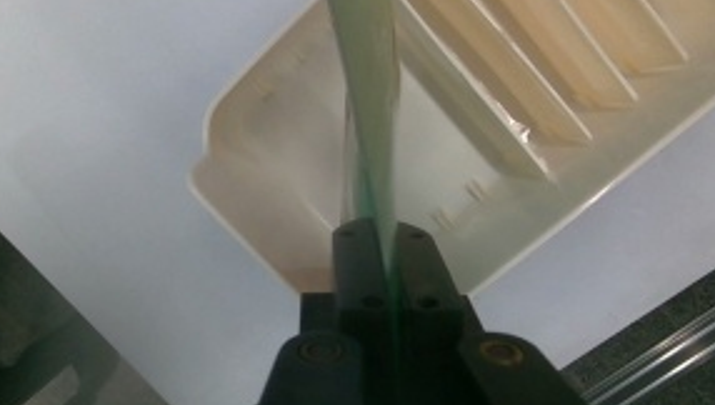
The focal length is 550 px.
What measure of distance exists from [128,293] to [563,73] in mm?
287

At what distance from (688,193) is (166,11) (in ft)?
1.032

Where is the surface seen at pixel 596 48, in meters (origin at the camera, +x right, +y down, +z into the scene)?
(0.113, -0.073, 0.267)

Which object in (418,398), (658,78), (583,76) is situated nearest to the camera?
(418,398)

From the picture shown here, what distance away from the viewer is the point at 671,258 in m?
0.334

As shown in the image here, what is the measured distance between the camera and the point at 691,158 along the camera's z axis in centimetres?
32.0

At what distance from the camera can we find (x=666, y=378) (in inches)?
45.53

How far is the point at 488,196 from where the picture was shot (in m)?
0.315

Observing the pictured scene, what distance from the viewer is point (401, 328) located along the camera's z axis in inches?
3.37

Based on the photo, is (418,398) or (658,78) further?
(658,78)

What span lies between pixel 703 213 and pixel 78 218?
1.229 ft

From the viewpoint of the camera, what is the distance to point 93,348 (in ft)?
1.977

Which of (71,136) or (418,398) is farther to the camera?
(71,136)

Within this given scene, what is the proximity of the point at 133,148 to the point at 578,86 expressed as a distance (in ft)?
0.821

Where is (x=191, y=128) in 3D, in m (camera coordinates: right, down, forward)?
(-0.097, -0.043, 0.313)

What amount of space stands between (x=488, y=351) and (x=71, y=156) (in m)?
0.312

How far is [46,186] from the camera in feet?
1.054

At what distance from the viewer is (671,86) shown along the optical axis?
0.252 metres

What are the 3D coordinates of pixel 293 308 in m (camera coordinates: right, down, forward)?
(-0.041, 0.068, 0.340)

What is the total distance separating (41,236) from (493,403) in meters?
0.342

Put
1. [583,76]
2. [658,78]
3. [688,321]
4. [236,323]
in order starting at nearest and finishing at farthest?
[658,78] → [583,76] → [236,323] → [688,321]

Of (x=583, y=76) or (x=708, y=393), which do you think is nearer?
(x=583, y=76)

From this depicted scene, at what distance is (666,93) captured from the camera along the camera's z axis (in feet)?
0.823
